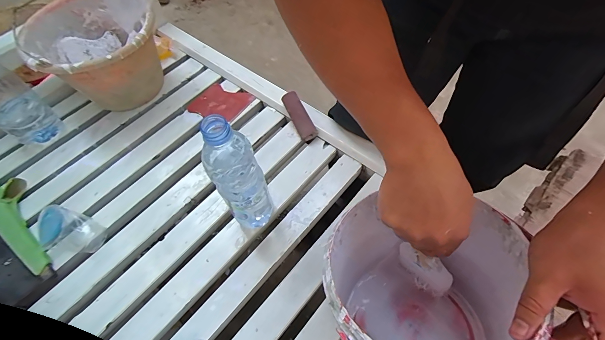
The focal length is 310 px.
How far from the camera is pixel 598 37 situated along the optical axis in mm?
319

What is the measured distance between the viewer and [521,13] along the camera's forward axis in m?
0.325

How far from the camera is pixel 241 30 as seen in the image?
151.1 centimetres

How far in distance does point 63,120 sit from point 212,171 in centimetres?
51.8

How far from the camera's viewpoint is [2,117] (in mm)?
592

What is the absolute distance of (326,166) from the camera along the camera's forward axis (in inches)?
23.46

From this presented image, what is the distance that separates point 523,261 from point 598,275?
0.074 meters

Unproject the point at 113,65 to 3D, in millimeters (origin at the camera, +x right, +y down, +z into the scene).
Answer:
(-336, -186, 549)

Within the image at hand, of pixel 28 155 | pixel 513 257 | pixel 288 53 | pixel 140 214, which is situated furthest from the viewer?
pixel 288 53

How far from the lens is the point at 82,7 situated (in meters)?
0.655

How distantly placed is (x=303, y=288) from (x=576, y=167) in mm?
486

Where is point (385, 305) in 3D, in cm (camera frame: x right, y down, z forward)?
(11.3, 18.6, 42.2)

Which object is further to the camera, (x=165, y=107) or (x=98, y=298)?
(x=165, y=107)

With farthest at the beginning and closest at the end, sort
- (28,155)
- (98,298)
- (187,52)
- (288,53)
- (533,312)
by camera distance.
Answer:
(288,53) → (187,52) → (28,155) → (98,298) → (533,312)

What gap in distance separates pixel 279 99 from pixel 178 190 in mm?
267

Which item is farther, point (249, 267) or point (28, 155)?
point (28, 155)

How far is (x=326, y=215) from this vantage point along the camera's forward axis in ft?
1.809

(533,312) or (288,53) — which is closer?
(533,312)

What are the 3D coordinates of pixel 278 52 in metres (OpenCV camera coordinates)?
(-0.106, -0.519, 1.360)

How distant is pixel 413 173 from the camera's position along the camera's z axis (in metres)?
0.246

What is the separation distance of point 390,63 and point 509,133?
0.321 m

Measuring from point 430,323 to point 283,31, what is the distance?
1.364 meters

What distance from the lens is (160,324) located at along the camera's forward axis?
446 mm
